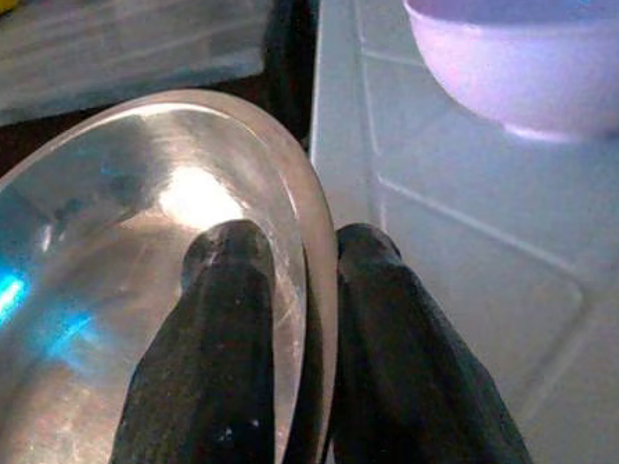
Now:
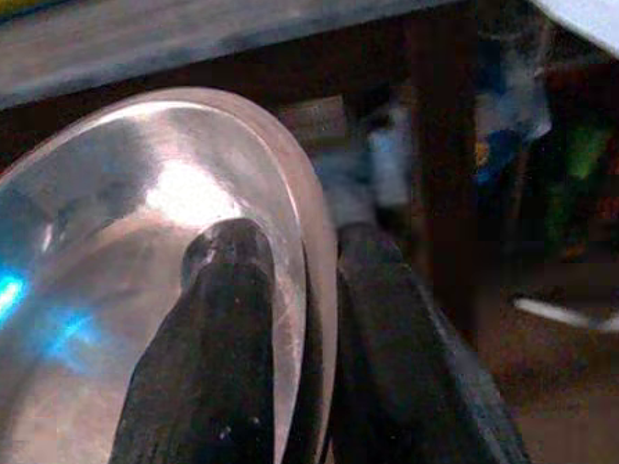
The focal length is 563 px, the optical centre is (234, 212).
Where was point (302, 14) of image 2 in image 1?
[84, 84]
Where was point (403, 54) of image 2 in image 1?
hidden
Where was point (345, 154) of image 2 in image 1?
hidden
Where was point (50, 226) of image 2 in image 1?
moved
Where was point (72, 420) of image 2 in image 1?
moved
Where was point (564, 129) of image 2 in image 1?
hidden
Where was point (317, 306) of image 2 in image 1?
on the gripper
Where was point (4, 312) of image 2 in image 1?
moved
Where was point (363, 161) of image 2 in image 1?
hidden
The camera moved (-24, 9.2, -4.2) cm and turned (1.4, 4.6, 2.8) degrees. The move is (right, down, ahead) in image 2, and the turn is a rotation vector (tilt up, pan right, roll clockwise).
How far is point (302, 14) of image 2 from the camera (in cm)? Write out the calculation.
In image 1: (84, 84)
Lens distortion: small
With the camera's turn undone = (84, 84) rotated by (-1.4, -4.6, -2.8) degrees = (29, 104)
Disparity in x = 29 - 302 = -273 px
Pixels from centre = 29 - 234 = -205 px
Depth = (focal length * move right - pixels from centre * move ahead) / disparity = (563 * (-24) - (-205) * (-4.2)) / (-273) = (-13512 - 861) / (-273) = -14373 / (-273) = 52.6 cm
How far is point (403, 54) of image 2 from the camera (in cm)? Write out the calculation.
In image 1: hidden, so can't triangulate
Depth by eye: about 55.4 cm
